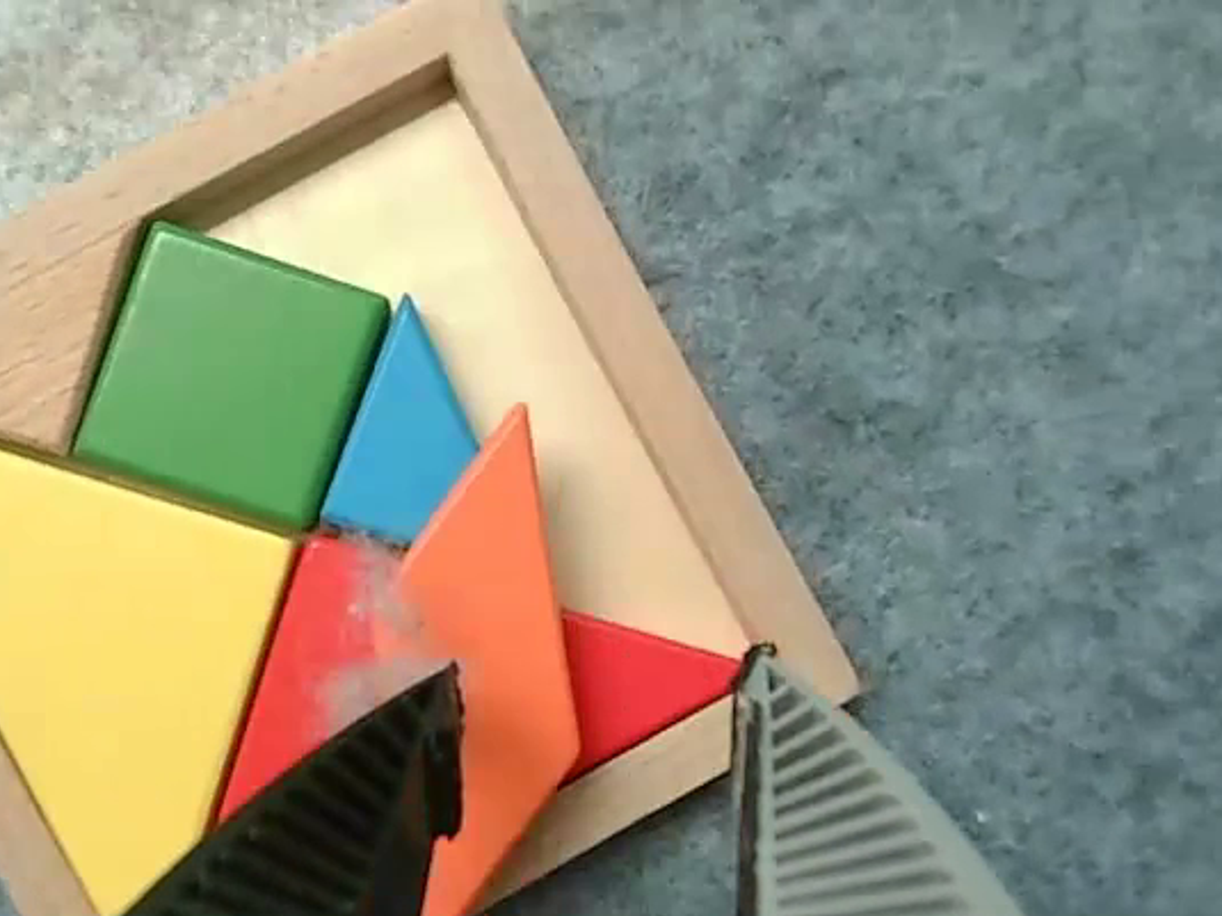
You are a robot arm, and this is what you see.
### How broad is the green square?
0.035 m

### If I'm looking through this camera, how far away is the square wooden tray?
0.155 m

